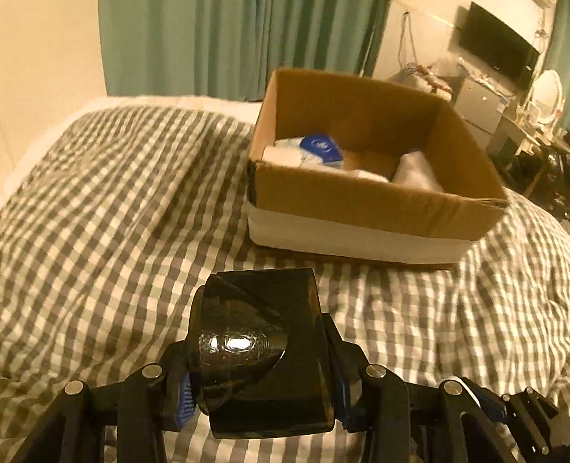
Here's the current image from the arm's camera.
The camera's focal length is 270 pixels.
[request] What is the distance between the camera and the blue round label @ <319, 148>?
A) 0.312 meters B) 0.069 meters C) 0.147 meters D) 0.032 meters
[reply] A
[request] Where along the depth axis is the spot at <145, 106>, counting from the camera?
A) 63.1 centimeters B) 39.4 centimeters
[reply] B
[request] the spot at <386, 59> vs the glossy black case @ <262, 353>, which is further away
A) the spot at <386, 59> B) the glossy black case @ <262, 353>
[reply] A
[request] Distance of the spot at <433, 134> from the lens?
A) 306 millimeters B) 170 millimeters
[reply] A
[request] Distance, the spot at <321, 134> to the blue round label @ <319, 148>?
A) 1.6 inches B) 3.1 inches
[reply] A
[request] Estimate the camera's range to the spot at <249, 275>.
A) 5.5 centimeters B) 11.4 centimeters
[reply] B
